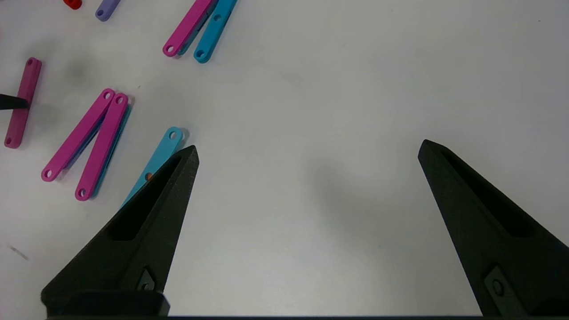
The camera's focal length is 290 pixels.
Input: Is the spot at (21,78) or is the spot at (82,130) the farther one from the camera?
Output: spot at (21,78)
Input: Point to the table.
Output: (334,89)
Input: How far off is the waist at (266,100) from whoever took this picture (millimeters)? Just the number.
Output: Can't see any waist.
